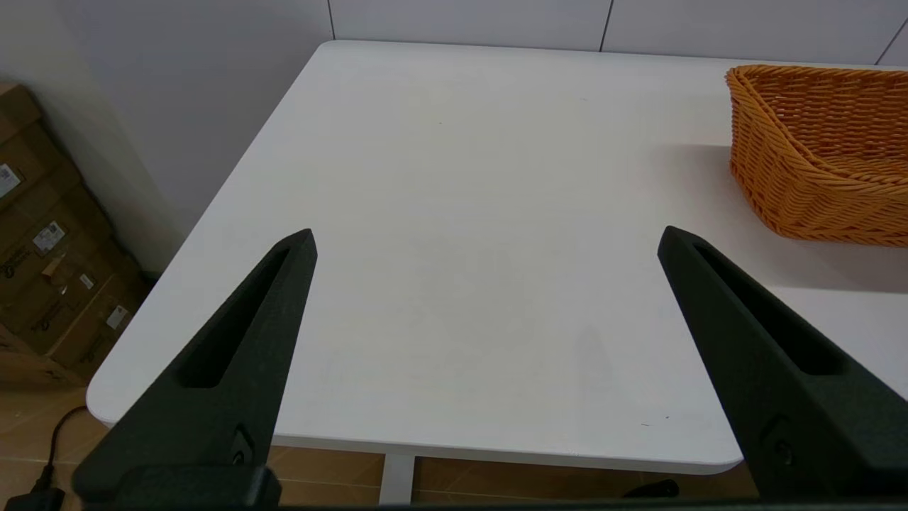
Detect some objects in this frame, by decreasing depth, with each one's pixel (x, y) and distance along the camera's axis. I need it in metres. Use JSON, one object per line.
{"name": "brown cardboard box", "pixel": [79, 353], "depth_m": 1.062}
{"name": "brown cardboard box", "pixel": [73, 230], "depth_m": 1.003}
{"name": "brown cardboard box", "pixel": [33, 323], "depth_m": 0.943}
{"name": "brown cardboard box", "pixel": [31, 206], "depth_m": 0.906}
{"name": "brown cardboard box", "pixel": [25, 157], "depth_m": 0.881}
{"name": "brown wicker basket", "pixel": [817, 153], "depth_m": 0.491}

